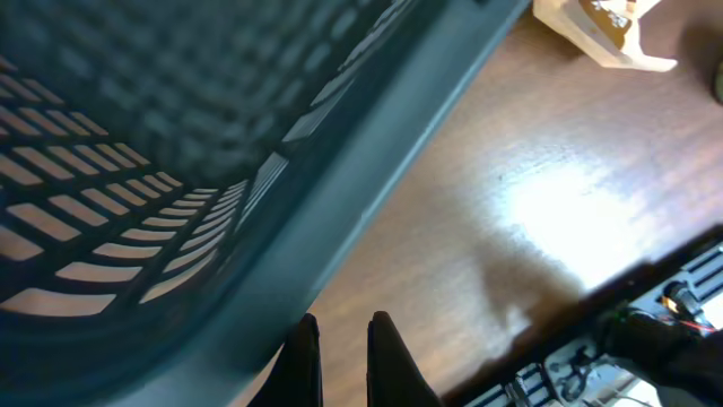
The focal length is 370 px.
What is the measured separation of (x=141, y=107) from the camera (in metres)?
0.294

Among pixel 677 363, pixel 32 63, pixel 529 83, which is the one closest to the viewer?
pixel 32 63

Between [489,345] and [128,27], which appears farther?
[489,345]

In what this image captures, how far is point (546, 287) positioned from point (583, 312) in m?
0.061

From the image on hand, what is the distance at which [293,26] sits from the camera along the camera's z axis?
1.011 ft

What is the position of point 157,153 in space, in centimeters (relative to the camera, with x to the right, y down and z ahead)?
(-16.9, -4.2, 30.1)

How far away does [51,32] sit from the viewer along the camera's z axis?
0.905 feet

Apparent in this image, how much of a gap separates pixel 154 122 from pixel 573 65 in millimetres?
414

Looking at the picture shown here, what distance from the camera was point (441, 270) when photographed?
0.385 m

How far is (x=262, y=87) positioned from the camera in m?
0.310

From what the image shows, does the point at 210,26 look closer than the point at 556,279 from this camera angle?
Yes

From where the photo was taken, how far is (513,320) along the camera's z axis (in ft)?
1.332

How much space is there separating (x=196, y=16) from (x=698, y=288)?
0.601m

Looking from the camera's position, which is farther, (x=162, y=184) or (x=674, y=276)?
(x=674, y=276)

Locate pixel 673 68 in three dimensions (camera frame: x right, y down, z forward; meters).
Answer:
(0.353, -0.154, 0.412)

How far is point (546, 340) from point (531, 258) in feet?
0.328

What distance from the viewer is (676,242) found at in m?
0.436

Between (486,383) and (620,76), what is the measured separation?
370 mm

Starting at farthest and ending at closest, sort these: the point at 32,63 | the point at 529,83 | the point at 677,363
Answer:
the point at 529,83 > the point at 677,363 > the point at 32,63

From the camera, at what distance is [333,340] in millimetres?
371

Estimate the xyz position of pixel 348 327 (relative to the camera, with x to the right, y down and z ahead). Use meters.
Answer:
(-0.014, 0.125, 0.372)

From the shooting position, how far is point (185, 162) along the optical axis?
307 millimetres

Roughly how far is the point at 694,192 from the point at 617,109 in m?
0.149
